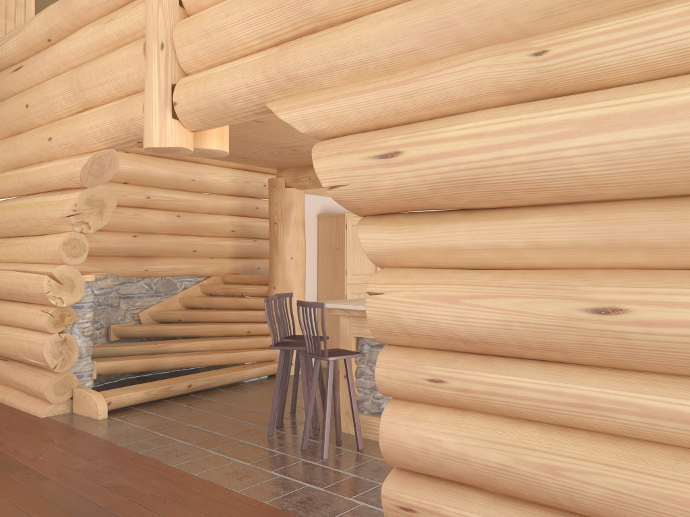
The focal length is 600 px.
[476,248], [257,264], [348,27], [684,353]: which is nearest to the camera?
[684,353]

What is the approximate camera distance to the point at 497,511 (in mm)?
2978

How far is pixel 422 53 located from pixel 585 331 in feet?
5.70

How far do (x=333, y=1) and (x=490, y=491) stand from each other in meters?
3.03

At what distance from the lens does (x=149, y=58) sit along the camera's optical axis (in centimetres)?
489

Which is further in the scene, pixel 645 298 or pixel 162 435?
pixel 162 435

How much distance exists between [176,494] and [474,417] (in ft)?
7.76

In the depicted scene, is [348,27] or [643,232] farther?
[348,27]

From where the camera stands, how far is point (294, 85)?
13.1 ft

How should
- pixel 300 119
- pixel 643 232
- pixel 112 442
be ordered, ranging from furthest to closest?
pixel 112 442 → pixel 300 119 → pixel 643 232

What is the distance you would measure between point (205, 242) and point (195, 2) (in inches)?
195

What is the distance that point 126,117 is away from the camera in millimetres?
5290

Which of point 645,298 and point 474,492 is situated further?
point 474,492

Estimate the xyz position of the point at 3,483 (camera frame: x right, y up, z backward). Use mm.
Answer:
(-2551, -1679, -4466)

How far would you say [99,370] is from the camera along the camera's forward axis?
699cm

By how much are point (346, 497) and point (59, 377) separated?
3824 mm

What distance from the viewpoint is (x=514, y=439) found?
2.90m

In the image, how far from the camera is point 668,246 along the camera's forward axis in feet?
8.35

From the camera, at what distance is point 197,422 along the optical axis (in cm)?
616

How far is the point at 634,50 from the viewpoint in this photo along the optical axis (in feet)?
8.48

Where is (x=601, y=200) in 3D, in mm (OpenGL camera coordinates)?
(1198, 272, -2793)

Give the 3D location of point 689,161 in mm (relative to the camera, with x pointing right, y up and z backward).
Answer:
(1384, 388, -2399)

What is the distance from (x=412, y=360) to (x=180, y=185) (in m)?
6.52
